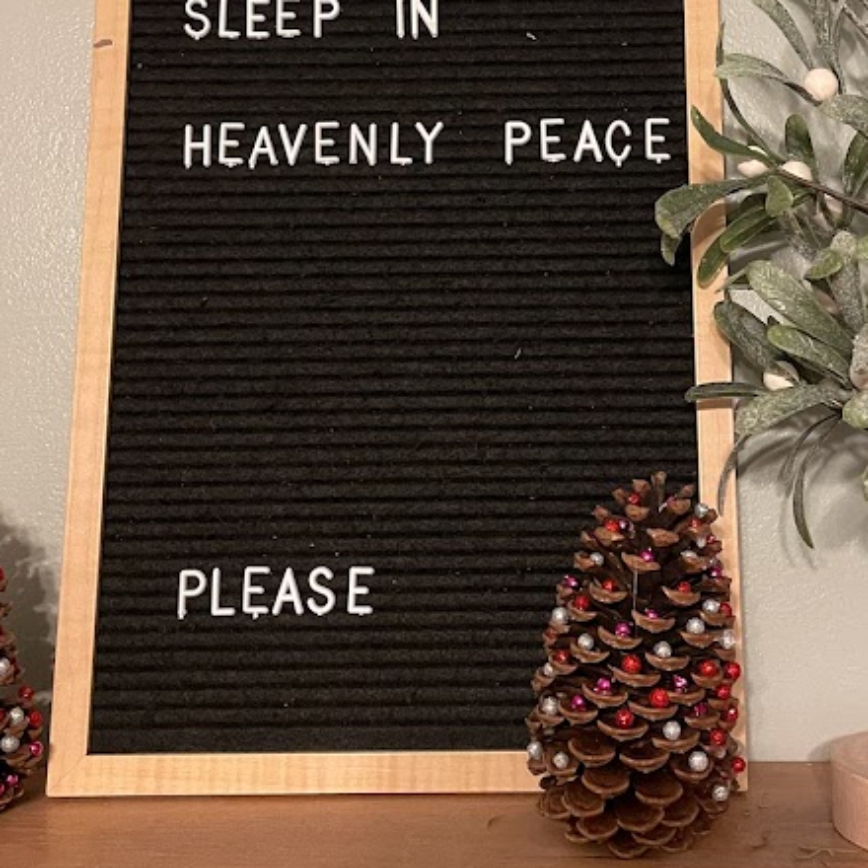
Work out whether the surface at [444, 318] or the pinecone christmas tree ornament at pixel [642, 679] is the more distant one.
the surface at [444, 318]
What is the distance between the camera and the wooden frame of letter board? Roughly is fine.
Roughly 847 mm.
Measure how far the wooden frame of letter board at pixel [103, 306] and the pinecone christmas tree ornament at pixel [642, 679] are from each other. Roughly is fine.
approx 333 mm
how far apart the surface at [257, 640] and the surface at [478, 636]
Roughly is fine.
The distance is about 106 mm.
